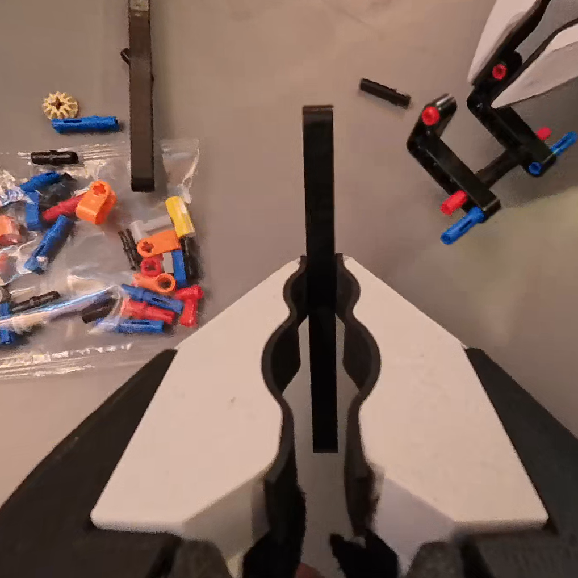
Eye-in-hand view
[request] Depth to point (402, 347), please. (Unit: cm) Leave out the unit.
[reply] 9.3
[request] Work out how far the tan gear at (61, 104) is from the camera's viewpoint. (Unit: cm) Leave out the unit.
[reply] 19.8
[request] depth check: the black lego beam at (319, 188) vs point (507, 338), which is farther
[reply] point (507, 338)
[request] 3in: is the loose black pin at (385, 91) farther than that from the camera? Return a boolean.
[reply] true
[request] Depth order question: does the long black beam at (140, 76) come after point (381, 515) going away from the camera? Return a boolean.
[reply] true
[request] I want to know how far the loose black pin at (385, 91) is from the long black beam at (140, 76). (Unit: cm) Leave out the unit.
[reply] 10.3
